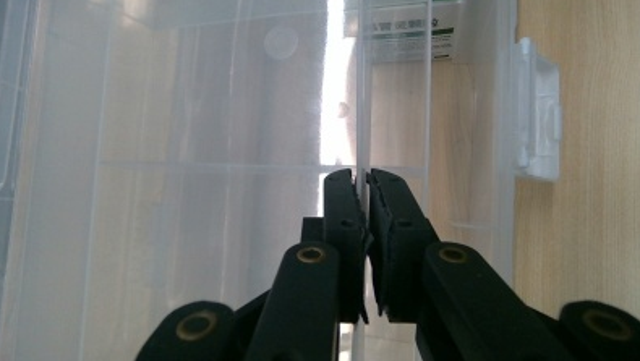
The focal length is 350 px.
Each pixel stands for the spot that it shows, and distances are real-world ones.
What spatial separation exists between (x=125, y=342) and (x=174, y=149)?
0.409ft

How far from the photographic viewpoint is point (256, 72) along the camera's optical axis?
198 mm

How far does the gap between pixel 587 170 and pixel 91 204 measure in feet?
1.09

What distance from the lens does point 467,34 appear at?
0.779 feet

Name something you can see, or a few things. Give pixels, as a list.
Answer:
- thin clear tray wall (362, 83)

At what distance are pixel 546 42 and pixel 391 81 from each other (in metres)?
0.11

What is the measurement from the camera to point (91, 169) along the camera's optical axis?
0.759 feet

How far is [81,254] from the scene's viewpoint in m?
0.23

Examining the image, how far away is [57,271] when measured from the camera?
23.6 centimetres

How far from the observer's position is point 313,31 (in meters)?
0.19

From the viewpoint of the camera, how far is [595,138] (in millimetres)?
236

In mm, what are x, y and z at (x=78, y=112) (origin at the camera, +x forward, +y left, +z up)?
(236, 162, 46)

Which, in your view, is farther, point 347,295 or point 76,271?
point 76,271

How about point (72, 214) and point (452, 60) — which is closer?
point (72, 214)

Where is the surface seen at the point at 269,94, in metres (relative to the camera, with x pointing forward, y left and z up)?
(0.195, 0.028, 0.047)

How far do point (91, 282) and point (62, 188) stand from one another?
6.6cm

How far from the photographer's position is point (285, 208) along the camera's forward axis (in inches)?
7.43

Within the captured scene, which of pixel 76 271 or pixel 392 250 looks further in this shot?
pixel 76 271
